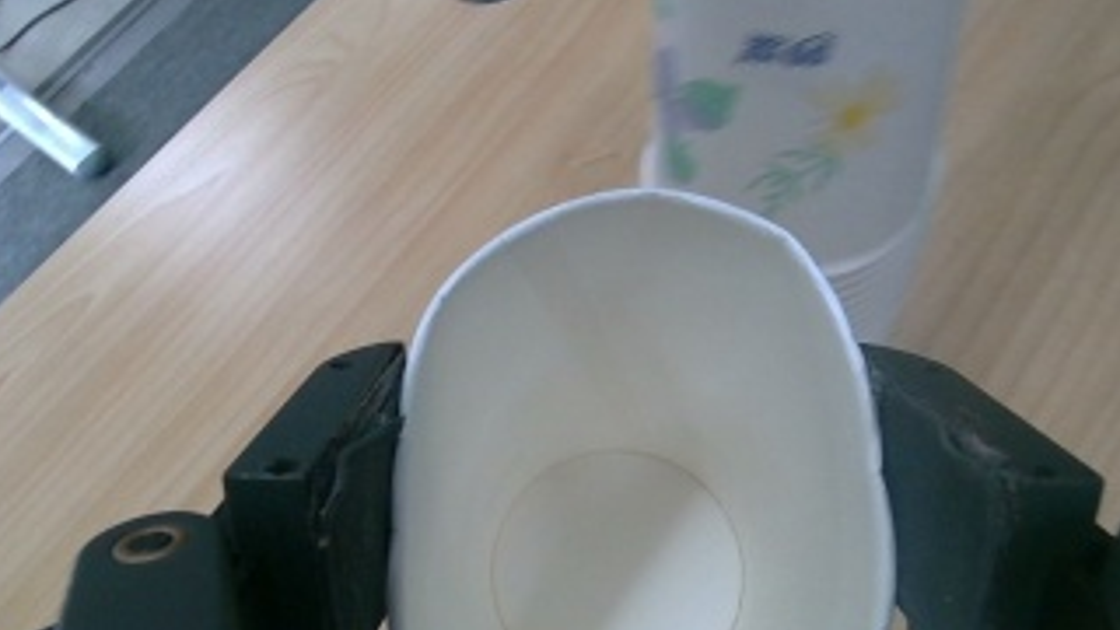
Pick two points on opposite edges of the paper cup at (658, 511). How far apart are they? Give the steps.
Physical size ~ 6.0 cm
Endpoints: (397, 511), (883, 511)
Size in pixels = 883 - 397 = 486 px
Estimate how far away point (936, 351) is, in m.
0.267
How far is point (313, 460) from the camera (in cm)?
7.5
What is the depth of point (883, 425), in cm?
9.6
